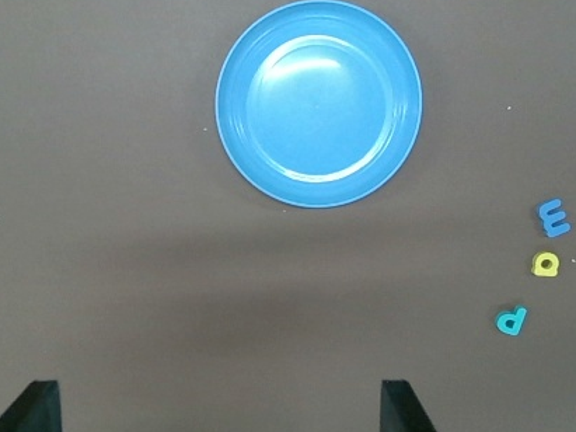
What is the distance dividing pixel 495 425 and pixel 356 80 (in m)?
0.404

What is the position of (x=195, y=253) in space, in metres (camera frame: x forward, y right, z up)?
(0.567, -0.097, -0.038)

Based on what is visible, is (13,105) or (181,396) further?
(181,396)

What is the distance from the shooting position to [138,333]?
58.2cm

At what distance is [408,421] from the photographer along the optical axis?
13.0cm

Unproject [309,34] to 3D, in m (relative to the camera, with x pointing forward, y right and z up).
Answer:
(0.518, 0.020, 0.175)

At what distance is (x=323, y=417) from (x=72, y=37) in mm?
479

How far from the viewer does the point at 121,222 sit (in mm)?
557

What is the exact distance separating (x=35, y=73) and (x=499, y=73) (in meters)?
0.463

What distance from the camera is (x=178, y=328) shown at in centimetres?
58.2

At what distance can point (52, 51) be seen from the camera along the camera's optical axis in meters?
0.520

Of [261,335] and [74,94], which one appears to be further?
[261,335]

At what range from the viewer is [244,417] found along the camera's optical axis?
23.82 inches

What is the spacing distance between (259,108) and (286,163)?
0.060 metres

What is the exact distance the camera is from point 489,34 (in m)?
0.533

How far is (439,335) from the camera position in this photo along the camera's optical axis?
1.948ft

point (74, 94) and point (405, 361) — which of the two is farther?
point (405, 361)

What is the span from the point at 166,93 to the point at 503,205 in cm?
36.2

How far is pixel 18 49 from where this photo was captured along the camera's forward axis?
0.518m

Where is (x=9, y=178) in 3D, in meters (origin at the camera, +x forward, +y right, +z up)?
(0.543, -0.289, 0.038)
